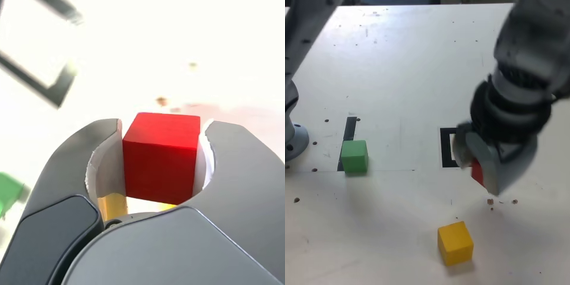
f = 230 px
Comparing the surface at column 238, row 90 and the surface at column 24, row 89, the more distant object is the surface at column 24, row 89.
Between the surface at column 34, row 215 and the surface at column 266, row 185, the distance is 2.7 inches.
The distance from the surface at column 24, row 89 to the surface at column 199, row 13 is 7.1 inches.
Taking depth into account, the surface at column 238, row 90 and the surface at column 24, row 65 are 7.9 inches apart.
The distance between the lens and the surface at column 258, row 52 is 7.1 inches.
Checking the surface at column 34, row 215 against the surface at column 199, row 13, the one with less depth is the surface at column 34, row 215.
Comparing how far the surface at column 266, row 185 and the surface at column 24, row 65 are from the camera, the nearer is the surface at column 266, row 185.
